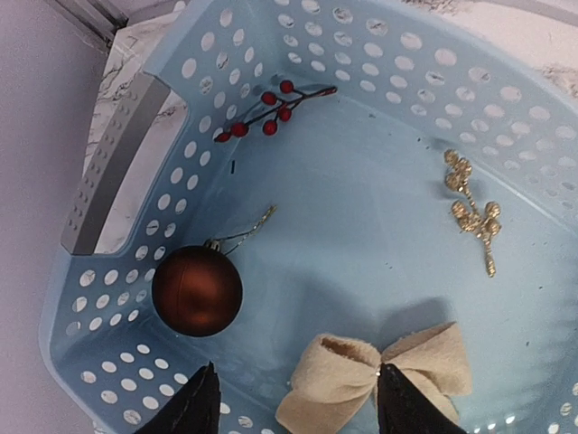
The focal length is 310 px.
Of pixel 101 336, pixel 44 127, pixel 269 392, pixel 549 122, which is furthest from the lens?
pixel 44 127

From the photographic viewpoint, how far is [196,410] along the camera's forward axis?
0.232 ft

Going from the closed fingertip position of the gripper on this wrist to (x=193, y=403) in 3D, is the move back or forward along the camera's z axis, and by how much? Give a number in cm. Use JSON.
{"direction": "back", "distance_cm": 2.3}

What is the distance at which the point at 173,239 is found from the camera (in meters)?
0.171

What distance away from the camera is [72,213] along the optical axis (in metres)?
0.103

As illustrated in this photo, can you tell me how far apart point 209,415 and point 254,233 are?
107 mm

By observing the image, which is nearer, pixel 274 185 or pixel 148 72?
pixel 148 72

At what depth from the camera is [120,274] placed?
0.138m

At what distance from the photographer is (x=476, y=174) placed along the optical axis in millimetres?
155

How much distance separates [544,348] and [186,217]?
241 millimetres

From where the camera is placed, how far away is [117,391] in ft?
0.389

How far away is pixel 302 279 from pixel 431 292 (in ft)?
0.240

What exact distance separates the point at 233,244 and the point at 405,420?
0.134m

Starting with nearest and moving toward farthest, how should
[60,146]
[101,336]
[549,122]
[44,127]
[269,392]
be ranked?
1. [549,122]
2. [101,336]
3. [269,392]
4. [44,127]
5. [60,146]

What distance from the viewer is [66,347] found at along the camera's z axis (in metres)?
0.114

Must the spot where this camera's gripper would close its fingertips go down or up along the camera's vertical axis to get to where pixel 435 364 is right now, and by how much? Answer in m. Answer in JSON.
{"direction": "down", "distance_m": 0.020}

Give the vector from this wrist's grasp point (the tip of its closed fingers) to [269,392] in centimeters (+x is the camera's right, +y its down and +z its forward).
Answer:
(-1.6, 5.0, 7.2)

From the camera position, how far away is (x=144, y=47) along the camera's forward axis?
0.674 feet

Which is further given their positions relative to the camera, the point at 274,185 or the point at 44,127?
the point at 44,127

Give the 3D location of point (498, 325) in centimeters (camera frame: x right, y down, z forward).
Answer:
(12.1, 6.0, 14.6)

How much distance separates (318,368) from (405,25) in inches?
6.05

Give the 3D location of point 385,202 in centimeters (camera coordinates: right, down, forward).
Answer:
(5.0, -1.1, 16.3)

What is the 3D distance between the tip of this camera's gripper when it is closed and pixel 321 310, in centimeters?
7.3

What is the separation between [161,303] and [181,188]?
6.1 cm

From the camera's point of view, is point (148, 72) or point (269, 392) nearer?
point (148, 72)

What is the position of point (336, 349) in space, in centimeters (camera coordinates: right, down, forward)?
(2.0, 6.2, 14.0)

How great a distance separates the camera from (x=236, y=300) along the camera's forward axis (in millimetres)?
154
